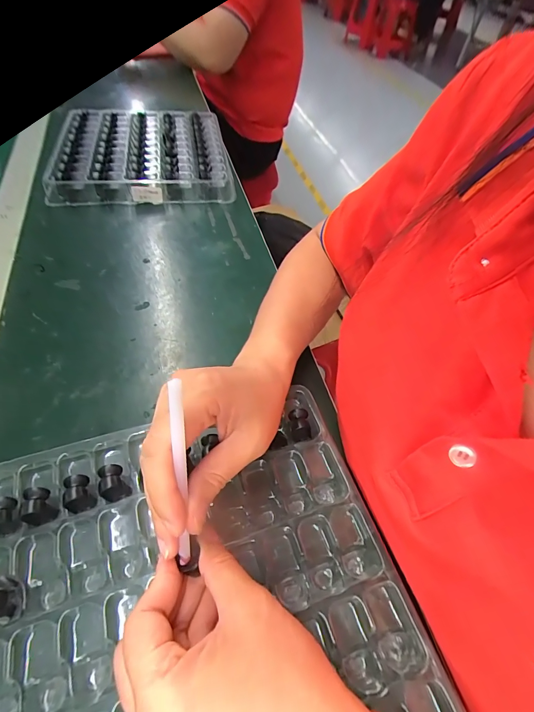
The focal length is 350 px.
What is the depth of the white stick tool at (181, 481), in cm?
17.7
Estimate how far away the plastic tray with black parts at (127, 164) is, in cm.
57.4
